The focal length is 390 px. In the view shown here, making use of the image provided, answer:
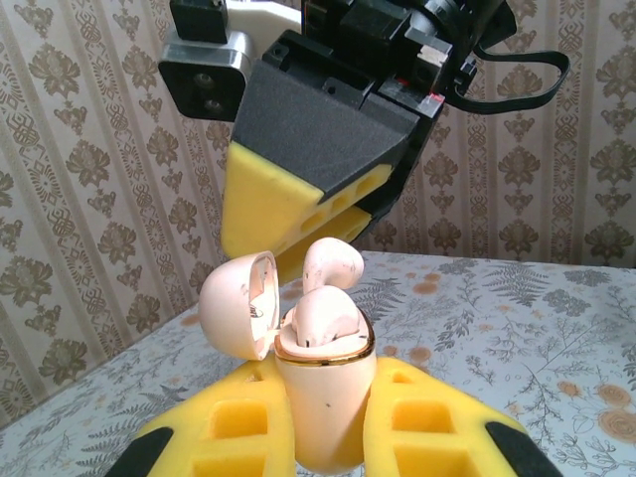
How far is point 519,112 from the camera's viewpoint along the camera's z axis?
66.0 centimetres

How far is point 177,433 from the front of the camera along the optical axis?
6.4 centimetres

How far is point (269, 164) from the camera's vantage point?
120mm

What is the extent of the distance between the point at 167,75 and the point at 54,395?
601 millimetres

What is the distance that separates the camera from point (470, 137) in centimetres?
71.6

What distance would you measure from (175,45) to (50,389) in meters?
0.610

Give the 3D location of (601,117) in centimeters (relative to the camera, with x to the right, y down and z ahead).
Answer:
(44.2, -19.2, 60.4)

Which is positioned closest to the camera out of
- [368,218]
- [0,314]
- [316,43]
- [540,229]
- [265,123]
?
[265,123]

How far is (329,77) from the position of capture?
14.6cm

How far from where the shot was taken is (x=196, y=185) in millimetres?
782

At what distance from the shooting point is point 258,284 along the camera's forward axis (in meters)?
0.092

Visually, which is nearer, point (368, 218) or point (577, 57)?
point (368, 218)

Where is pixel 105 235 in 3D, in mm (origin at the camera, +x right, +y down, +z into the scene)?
(-355, -7, 633)

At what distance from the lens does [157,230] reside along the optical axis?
0.714 meters

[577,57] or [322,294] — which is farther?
[577,57]

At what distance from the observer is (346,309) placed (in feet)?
0.270

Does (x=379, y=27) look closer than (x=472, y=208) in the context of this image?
Yes

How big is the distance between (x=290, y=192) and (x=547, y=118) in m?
0.679

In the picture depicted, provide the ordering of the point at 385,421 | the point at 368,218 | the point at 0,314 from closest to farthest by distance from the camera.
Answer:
the point at 385,421 → the point at 368,218 → the point at 0,314

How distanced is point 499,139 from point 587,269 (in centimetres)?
26.4

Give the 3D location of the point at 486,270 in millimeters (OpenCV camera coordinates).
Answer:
(290, 56, 677)

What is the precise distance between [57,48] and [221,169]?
13.72 inches
